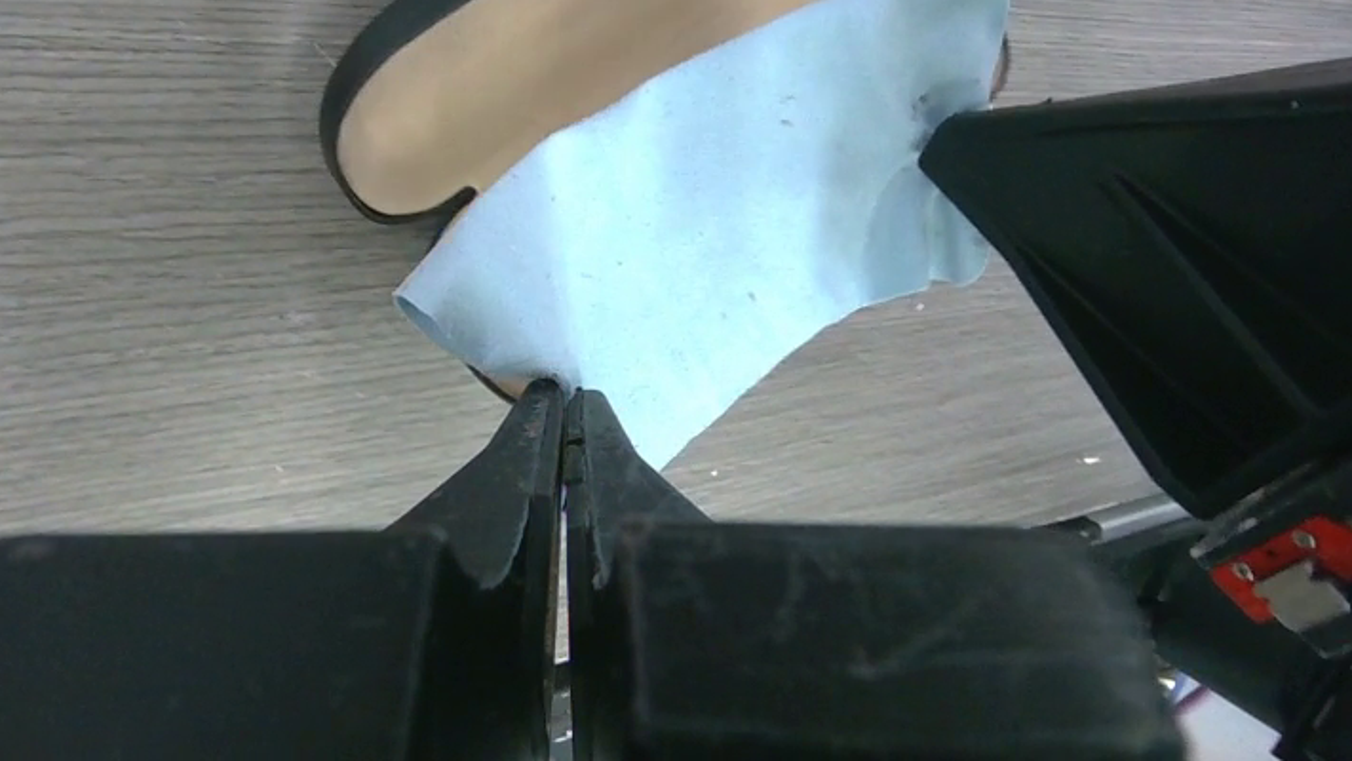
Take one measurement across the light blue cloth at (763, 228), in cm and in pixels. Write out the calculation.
Physical size ≈ 6.3 cm
Edges: (670, 71), (823, 328)
Size in the image = √((823 − 670)² + (328 − 71)²) = 299 px
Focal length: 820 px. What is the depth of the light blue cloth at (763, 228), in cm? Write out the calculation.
Distance from the camera = focal length × physical size / size in the image = 820 × 6.3 / 299 = 17.3 cm
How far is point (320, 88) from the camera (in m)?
0.18
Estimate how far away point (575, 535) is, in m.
0.08
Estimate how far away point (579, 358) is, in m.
0.15
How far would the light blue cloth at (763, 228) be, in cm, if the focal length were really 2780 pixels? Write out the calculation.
Distance from the camera = focal length × physical size / size in the image = 2780 × 6.3 / 299 = 58.6 cm
